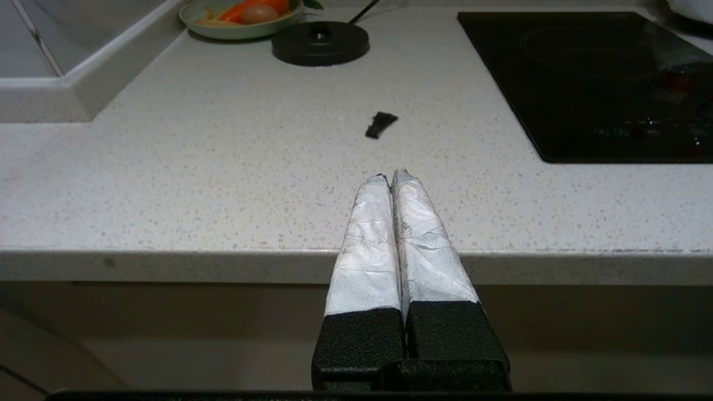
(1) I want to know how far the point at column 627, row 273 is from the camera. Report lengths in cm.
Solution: Roughly 26.7 cm.
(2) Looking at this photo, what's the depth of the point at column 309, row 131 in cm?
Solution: Roughly 36.9 cm.
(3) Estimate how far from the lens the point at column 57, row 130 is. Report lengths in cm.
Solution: Roughly 37.6 cm.
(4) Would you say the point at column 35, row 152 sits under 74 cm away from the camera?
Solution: Yes.
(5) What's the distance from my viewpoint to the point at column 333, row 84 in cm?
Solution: Roughly 44.5 cm.
